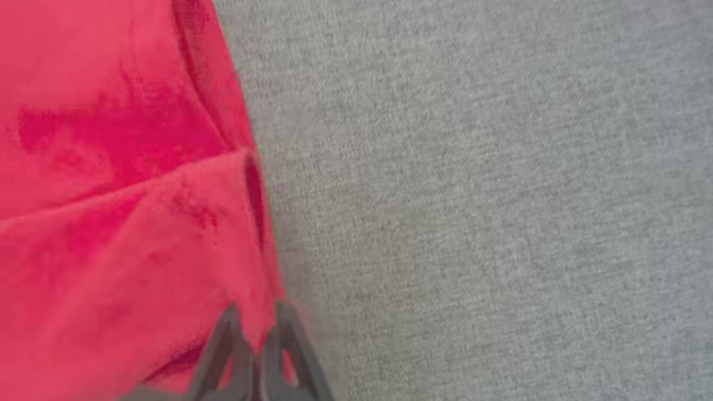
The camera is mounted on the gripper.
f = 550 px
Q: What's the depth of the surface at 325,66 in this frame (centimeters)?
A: Its depth is about 16.7 cm.
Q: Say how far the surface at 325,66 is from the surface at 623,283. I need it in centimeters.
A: roughly 10.0 cm
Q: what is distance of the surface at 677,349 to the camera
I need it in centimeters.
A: About 14.8 cm.
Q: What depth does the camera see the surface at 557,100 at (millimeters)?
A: About 164 mm.
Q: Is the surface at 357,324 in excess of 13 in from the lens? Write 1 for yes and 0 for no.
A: 0
